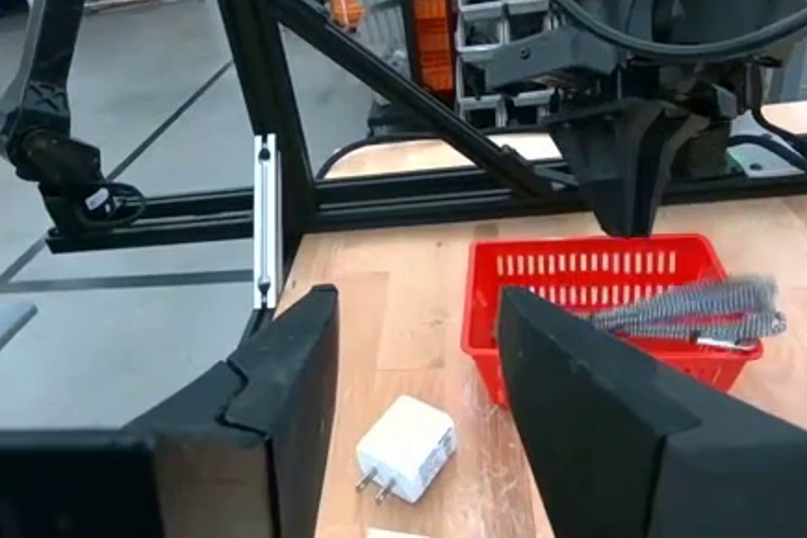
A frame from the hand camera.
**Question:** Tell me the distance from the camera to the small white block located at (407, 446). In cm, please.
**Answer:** 32.7

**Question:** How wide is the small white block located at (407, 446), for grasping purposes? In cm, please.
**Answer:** 4.2

